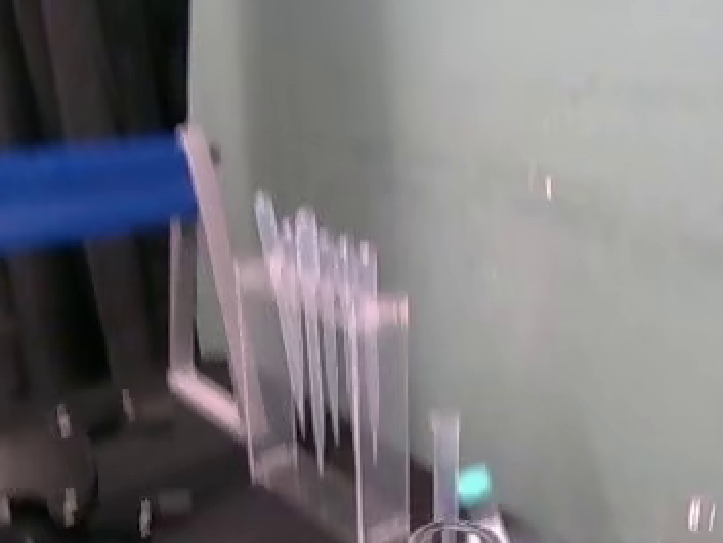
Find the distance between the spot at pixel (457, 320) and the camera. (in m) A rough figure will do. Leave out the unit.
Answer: 1.06
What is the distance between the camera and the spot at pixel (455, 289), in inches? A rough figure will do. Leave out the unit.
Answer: 41
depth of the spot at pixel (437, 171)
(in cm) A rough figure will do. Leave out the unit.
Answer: 103
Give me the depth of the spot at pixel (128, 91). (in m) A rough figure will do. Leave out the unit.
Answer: 1.00
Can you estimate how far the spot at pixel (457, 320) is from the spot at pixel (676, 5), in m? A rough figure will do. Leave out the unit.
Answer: 0.48
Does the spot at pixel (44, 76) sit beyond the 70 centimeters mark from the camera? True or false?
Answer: true
